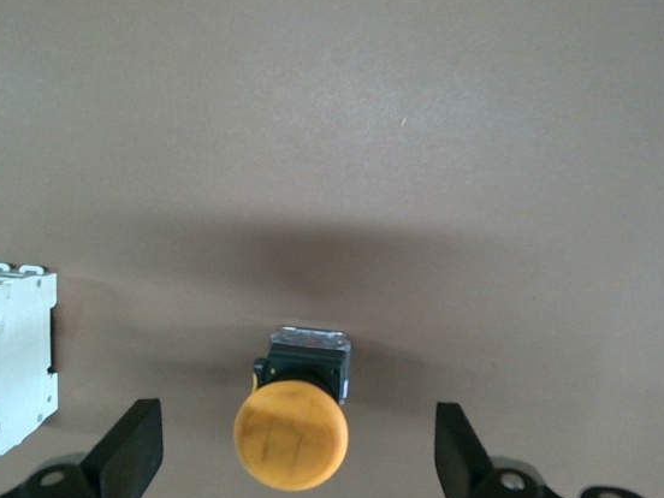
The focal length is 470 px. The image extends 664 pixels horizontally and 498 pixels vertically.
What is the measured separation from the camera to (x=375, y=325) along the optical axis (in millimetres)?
227

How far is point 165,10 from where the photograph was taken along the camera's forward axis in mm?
209

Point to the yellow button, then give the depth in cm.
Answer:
[291, 433], 15.5 cm

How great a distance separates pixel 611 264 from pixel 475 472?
0.493ft

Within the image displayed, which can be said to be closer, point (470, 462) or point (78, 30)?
point (470, 462)

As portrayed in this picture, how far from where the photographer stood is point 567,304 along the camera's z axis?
222mm

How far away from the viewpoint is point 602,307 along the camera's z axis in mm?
221

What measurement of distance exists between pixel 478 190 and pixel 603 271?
0.235 ft

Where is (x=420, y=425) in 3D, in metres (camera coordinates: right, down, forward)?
(0.044, 0.088, 0.234)

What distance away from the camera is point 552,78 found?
20.7cm

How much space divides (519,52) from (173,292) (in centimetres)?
19.6

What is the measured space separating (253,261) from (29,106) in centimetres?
12.8

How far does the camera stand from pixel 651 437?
0.754 feet

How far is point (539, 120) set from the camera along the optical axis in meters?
0.21

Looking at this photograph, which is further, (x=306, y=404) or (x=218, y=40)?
(x=218, y=40)

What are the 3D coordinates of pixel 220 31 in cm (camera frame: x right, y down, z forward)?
(-5.1, -9.9, 21.0)

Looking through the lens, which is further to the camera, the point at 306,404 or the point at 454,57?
the point at 454,57

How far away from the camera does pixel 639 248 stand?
0.22 m
